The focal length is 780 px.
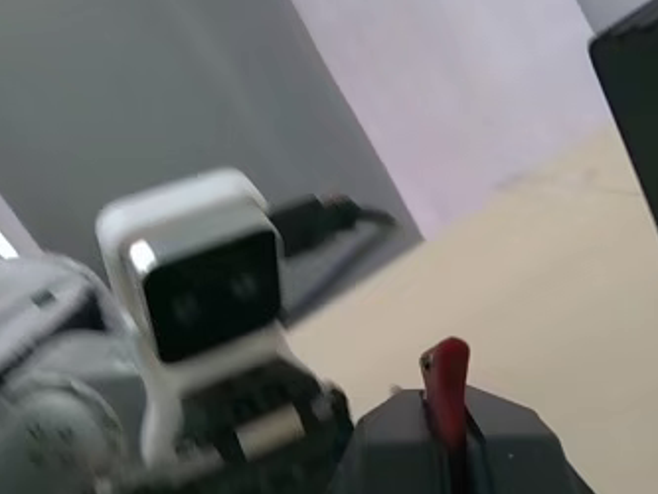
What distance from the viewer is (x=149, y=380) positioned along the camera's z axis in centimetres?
24.1

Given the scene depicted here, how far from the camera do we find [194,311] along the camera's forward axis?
221 mm

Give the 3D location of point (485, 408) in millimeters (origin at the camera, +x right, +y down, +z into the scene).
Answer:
(17, 17, 81)

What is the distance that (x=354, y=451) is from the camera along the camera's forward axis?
0.074 meters

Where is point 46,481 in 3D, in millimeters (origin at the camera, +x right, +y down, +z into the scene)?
(-112, 93, 301)

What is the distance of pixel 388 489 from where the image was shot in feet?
0.220

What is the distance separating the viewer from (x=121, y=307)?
23.1 centimetres

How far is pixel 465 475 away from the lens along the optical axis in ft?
0.239

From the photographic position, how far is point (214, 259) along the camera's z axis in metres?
0.216

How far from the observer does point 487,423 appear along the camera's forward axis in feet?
0.250

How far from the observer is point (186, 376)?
232mm
